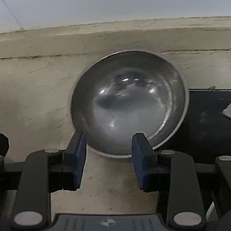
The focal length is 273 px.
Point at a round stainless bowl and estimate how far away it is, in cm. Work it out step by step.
Pixel: (128, 103)
Edges: (71, 123), (183, 83)
Size in the image = √((183 - 71)² + (123 - 83)²) = 119 px
Actual size ≈ 11.5 cm
Distance from the camera = focal length × actual size / size in the image = 273 × 11.5 / 119 = 26.4 cm
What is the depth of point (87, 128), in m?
0.27
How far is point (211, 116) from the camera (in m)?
0.27
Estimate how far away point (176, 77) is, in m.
0.26
